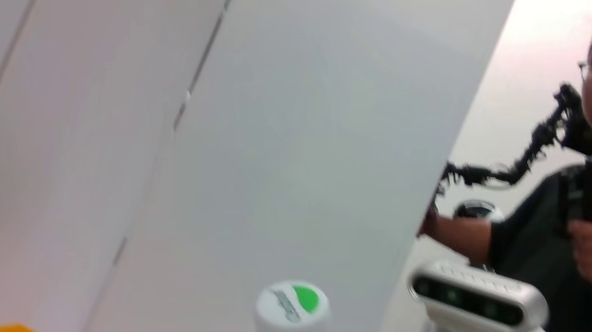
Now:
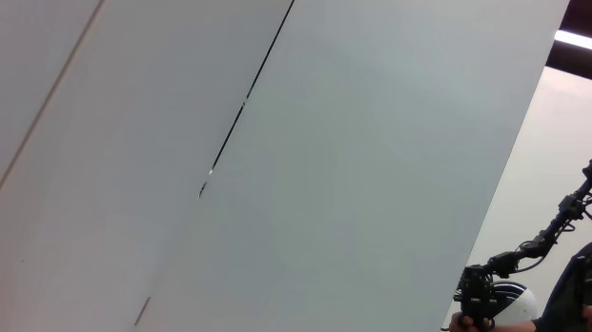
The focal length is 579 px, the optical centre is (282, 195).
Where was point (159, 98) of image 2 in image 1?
[122, 49]
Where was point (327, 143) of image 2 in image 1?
[297, 83]
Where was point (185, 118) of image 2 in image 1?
[150, 65]
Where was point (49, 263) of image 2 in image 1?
[21, 220]
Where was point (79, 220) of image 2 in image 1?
[48, 176]
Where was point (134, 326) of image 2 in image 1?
[113, 267]
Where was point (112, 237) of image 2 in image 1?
[83, 188]
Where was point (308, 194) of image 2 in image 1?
[278, 136]
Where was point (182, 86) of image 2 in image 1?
[145, 33]
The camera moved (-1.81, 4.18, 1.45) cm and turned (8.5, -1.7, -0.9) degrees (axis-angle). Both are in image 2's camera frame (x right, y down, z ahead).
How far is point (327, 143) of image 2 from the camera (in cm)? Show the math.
In image 1: (297, 83)
Lens distortion: small
With the camera's turn undone = (297, 83) rotated by (-8.5, 1.7, 0.9) degrees = (315, 171)
Shift in y = 171 - 143 = 28 px
Pixels from centre = 171 - 195 = -24 px
Depth = (focal length · move down - pixels from centre · move ahead) / shift = (579 · 4.18 - (-24) · 1.45) / 28 = (2420.22 - (-34.8)) / 28 = 2455.02 / 28 = 87.7 cm
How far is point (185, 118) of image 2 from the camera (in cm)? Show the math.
In image 1: (150, 65)
Lens distortion: small
With the camera's turn undone = (150, 65) rotated by (-8.5, 1.7, 0.9) degrees = (172, 152)
Shift in y = 152 - 118 = 34 px
Pixels from centre = 152 - 195 = -43 px
Depth = (focal length · move down - pixels from centre · move ahead) / shift = (579 · 4.18 - (-43) · 1.45) / 34 = (2420.22 - (-62.35)) / 34 = 2482.57 / 34 = 73.0 cm
